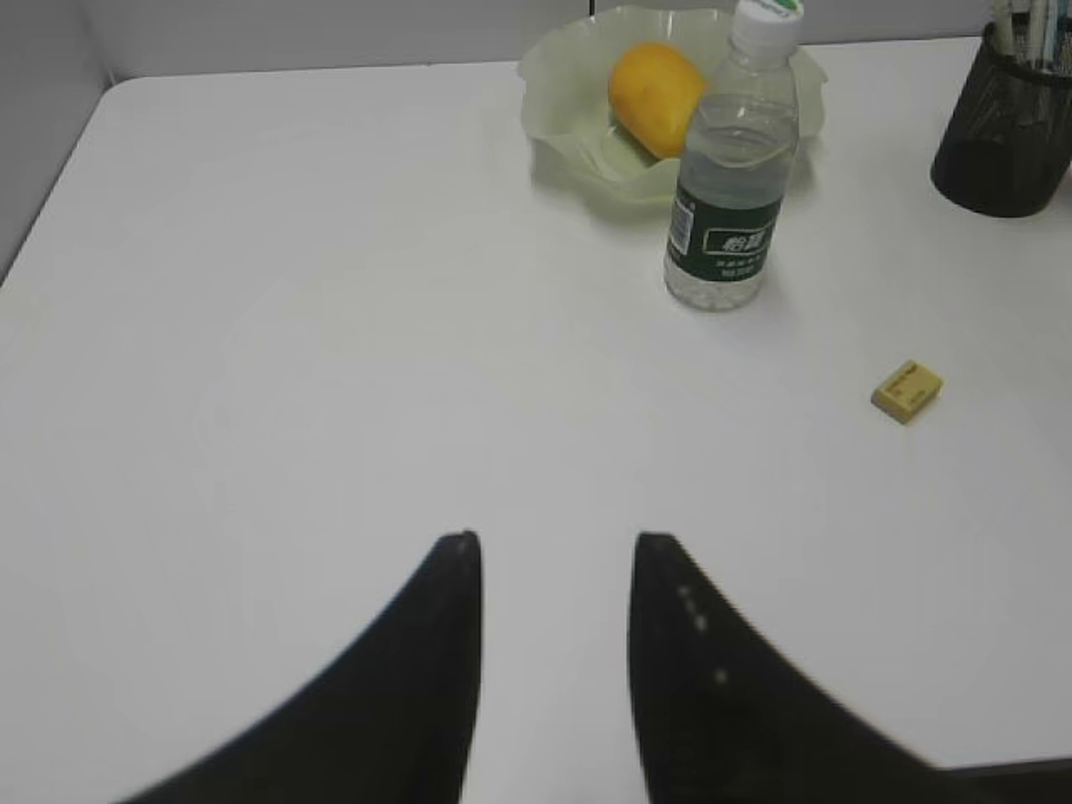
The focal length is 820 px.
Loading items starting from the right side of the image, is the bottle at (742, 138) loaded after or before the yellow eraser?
after
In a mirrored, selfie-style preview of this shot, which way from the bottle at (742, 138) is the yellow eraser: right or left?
left
